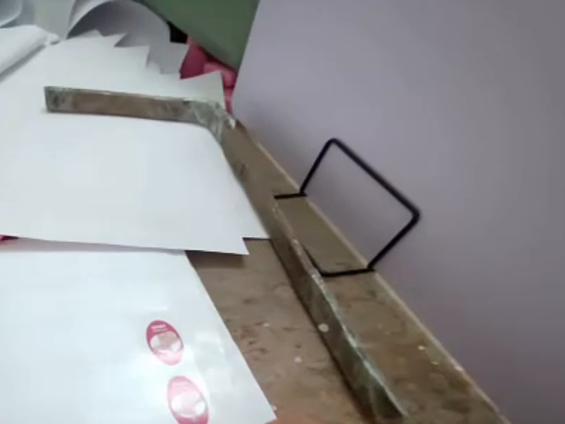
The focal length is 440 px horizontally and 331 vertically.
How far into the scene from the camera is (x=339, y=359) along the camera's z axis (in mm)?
336

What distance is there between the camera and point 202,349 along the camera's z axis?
0.968 feet

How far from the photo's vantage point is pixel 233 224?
0.451 m

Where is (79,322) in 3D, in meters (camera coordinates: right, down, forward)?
(-0.142, 0.101, 0.285)

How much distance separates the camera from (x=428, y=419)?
1.042ft

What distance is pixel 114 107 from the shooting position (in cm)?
58.6

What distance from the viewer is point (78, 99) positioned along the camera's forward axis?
0.573m

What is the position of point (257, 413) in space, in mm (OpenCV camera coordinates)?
(-10, 173, 268)

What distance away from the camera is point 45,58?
646 mm

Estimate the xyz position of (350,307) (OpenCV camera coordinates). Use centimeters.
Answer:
(5.9, 10.9, 40.1)

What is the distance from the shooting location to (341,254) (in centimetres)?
45.9

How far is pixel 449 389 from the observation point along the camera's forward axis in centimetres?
34.8
